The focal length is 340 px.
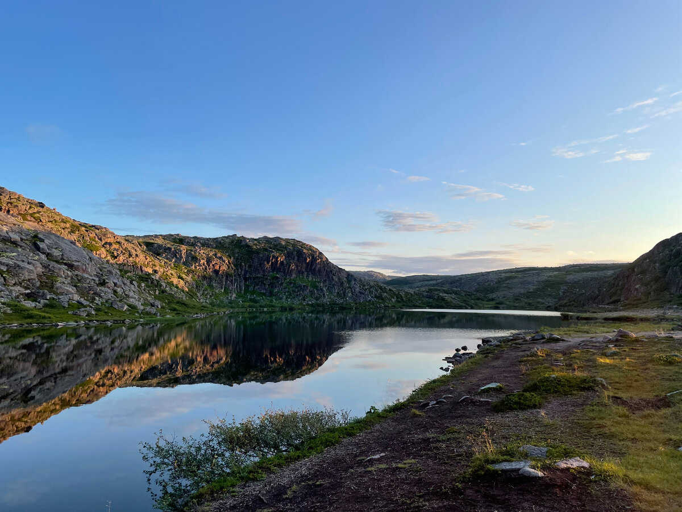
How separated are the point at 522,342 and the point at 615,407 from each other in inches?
2116

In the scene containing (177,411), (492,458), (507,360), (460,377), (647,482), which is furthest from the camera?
(507,360)

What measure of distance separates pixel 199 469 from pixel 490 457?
57.3 feet

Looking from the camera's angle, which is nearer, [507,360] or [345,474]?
[345,474]

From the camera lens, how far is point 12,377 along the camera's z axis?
142 ft

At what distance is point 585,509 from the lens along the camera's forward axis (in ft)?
36.0

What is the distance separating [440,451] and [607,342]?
53191 mm

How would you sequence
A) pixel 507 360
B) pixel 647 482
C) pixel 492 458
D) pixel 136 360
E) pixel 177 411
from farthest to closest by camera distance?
1. pixel 136 360
2. pixel 507 360
3. pixel 177 411
4. pixel 492 458
5. pixel 647 482

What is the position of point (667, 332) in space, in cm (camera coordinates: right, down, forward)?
(6020, 1409, 6303)

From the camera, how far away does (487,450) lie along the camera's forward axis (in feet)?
54.4

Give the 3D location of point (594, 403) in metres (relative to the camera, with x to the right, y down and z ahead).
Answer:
(17.70, 10.29, 23.84)

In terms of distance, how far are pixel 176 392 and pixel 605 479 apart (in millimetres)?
45814

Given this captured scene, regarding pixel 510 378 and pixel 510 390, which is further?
pixel 510 378

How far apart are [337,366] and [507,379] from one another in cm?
3125

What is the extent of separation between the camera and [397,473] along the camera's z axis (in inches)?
675

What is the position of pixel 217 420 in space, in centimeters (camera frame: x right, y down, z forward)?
(-1180, 1570, 3262)

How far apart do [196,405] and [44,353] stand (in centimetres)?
3976

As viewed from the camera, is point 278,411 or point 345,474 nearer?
point 345,474

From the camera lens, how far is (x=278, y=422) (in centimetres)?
2717

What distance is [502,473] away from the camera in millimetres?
13930

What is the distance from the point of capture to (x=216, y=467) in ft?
70.4

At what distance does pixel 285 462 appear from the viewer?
21922mm

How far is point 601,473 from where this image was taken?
12.9m
